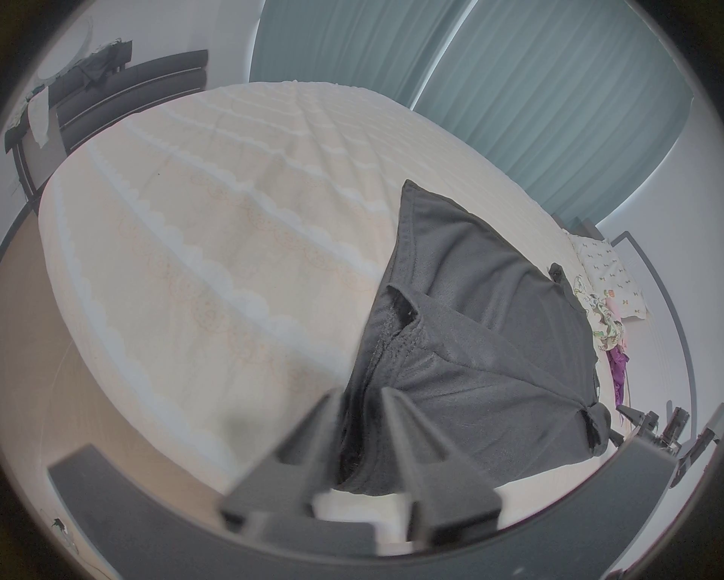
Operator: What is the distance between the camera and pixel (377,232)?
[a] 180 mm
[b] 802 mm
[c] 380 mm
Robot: a
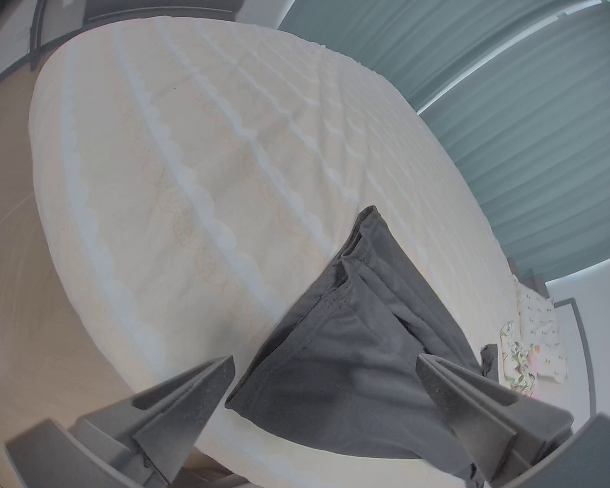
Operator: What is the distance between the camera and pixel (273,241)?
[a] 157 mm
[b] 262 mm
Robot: a
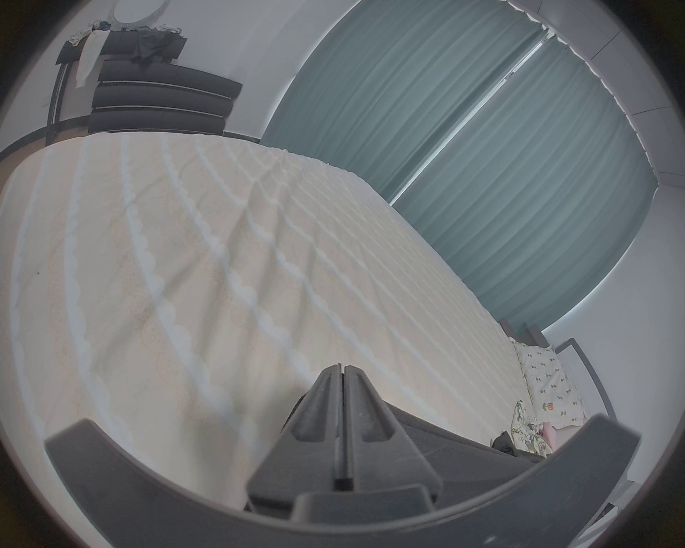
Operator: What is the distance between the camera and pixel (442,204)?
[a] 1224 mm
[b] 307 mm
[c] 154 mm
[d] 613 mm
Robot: a
